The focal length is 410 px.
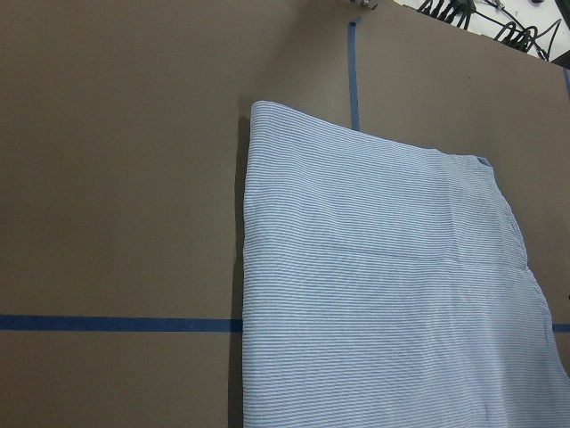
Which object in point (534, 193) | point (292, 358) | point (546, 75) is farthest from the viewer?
point (546, 75)

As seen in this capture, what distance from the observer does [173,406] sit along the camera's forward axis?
0.989ft

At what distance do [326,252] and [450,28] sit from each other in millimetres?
385

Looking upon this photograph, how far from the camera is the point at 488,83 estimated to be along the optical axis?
1.837 ft

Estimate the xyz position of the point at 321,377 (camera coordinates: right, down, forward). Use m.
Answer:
(0.030, 0.133, 0.342)

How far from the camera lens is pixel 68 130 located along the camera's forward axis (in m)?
0.325

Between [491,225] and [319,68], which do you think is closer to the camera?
[319,68]

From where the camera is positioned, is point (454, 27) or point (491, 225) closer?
point (491, 225)

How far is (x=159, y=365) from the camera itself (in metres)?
0.305

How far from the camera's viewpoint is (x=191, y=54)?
15.32 inches

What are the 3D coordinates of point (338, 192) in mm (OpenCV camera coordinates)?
(53, -24, 409)

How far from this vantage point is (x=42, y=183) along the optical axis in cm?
30.7

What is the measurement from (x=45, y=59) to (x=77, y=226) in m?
0.142

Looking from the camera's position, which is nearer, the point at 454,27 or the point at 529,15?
the point at 454,27

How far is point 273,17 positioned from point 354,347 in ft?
1.128

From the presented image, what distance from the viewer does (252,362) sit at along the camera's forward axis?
32.1cm

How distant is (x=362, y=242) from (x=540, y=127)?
0.365 metres

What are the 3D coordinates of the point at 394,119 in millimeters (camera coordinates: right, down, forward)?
(125, -111, 472)

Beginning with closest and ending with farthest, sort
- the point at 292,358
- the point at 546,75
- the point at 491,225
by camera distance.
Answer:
the point at 292,358 → the point at 491,225 → the point at 546,75

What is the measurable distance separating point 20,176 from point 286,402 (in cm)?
26.2

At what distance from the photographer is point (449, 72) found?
0.532m

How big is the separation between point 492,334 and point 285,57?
36.1 cm

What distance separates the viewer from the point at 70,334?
28.8 cm
